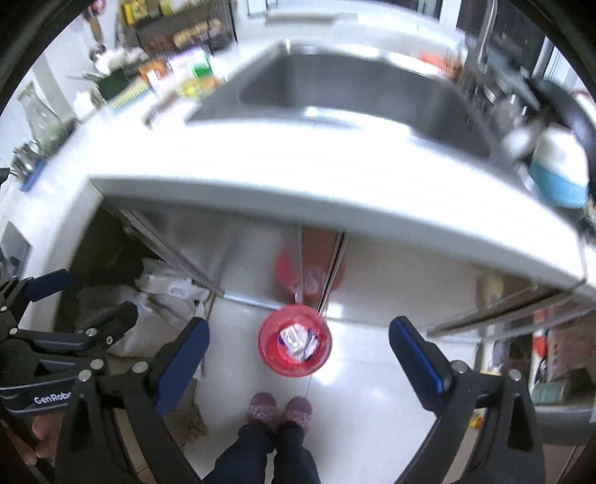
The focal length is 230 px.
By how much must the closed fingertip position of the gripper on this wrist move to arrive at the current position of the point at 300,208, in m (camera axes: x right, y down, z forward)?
(0.000, -0.075, 0.062)

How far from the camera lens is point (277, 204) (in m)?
0.194

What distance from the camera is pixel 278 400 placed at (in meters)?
0.758

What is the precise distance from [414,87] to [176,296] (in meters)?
0.919

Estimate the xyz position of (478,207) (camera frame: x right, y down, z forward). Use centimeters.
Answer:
(17.1, -4.4, 16.6)

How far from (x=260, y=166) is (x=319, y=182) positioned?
5.3 cm

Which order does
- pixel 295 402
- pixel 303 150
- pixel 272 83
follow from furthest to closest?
pixel 295 402 > pixel 272 83 > pixel 303 150

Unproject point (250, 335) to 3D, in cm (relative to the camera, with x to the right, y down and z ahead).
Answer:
(-19.9, 32.8, 86.4)

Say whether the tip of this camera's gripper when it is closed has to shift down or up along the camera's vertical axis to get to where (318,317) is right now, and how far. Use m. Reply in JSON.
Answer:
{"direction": "down", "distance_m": 0.155}

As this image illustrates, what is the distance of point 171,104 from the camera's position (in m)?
0.255

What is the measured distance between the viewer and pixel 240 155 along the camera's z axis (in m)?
0.193

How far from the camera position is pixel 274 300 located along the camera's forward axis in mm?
768

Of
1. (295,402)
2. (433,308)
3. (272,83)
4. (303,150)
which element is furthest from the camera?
(295,402)

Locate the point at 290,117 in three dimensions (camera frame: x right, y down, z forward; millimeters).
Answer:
(-10, -147, 215)

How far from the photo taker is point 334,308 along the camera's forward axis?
27.48 inches

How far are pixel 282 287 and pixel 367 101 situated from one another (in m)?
0.527

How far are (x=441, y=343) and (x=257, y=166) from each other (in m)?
1.042

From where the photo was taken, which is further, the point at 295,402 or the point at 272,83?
the point at 295,402

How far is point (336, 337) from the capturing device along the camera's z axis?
0.858m

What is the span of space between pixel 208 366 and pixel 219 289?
13.46 inches

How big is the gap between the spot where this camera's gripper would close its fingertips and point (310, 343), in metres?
0.748

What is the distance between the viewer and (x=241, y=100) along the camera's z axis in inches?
10.73

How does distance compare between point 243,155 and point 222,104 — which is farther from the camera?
point 222,104

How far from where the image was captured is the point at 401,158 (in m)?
0.188

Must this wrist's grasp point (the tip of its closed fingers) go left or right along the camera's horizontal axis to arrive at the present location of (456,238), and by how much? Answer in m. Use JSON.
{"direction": "right", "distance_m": 0.140}

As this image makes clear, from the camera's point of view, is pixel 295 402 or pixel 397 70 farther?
pixel 295 402

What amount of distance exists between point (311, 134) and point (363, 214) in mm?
97
